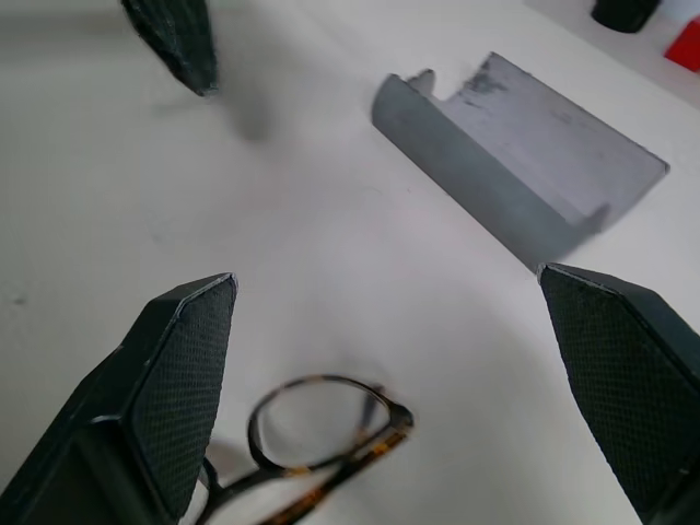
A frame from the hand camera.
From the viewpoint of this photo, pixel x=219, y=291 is 0.093 m away.
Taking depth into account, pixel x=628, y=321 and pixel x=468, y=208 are 0.202 m apart.
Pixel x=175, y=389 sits 0.069 m from the camera.
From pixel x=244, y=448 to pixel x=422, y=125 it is 0.216 m.
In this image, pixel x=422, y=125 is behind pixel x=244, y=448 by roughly 0.117 m.
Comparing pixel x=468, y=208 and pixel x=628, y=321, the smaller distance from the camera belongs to pixel x=628, y=321.
